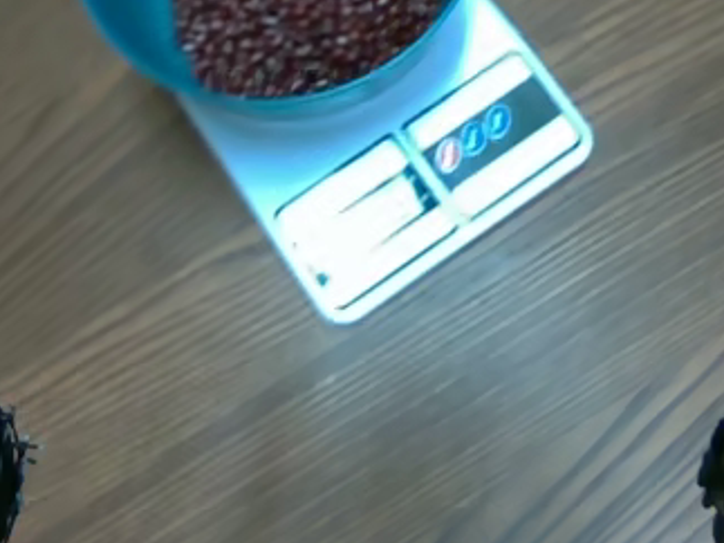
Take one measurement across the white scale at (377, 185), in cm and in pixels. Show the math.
Actual size ≈ 15.5 cm
Edges: (258, 220), (525, 43)
Size in pixels = sqrt((525 - 258)^2 + (220 - 43)^2) = 320 px
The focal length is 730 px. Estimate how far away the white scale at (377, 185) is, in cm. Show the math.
Distance from the camera = focal length * actual size / size in pixels = 730 * 15.5 / 320 = 35.4 cm
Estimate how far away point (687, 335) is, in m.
0.334
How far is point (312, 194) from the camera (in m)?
0.344
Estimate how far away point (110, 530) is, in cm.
33.1
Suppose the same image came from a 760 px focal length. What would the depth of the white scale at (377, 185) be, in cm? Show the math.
Distance from the camera = focal length * actual size / size in pixels = 760 * 15.5 / 320 = 36.8 cm
